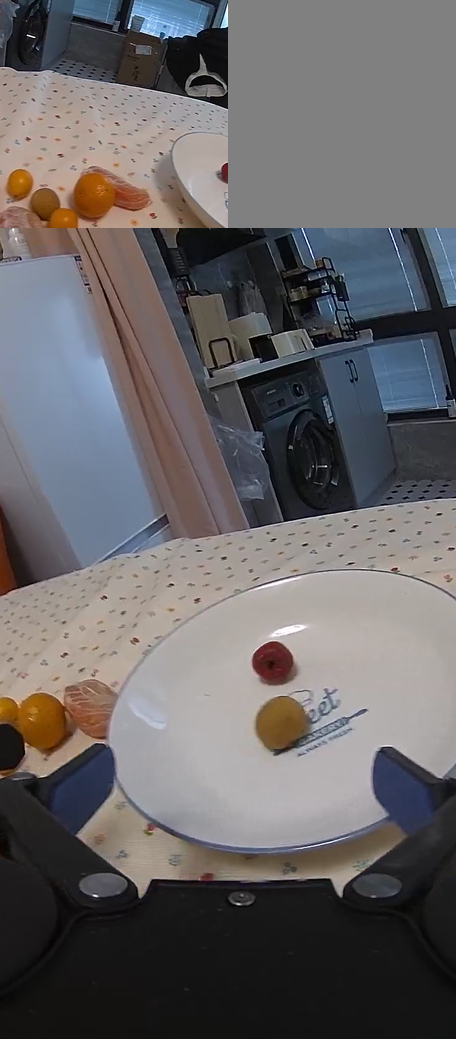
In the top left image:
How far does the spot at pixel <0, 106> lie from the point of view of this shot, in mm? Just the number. 405
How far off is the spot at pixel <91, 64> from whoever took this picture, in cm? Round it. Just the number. 291
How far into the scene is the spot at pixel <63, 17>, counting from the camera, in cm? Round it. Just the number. 249
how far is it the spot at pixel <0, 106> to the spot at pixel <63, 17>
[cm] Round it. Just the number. 225
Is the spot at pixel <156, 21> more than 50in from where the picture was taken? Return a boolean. True
